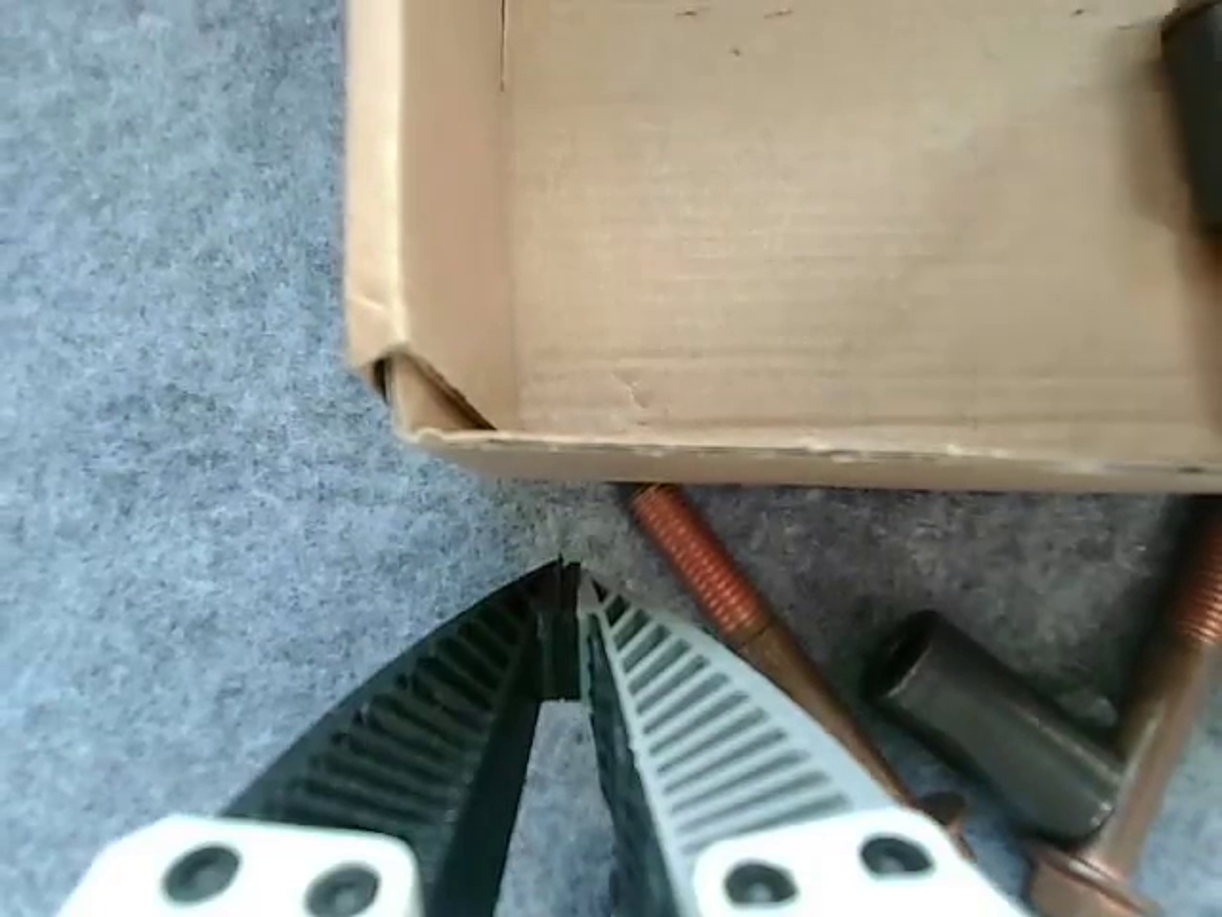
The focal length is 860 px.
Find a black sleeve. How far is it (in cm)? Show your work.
Location: (995, 726)
Edge pixels: (962, 770), (1030, 687)
Span in the image = sqrt((1030 - 962)**2 + (770 - 687)**2) = 107 px
Physical span ~ 1.5 cm
Distance from the camera = focal length * physical span / span in the image = 860 * 1.5 / 107 = 12.1 cm
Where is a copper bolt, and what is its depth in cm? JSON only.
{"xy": [716, 572], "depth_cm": 12.9}
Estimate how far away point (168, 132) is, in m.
0.141
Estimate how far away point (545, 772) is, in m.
0.134
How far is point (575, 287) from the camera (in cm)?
13.4
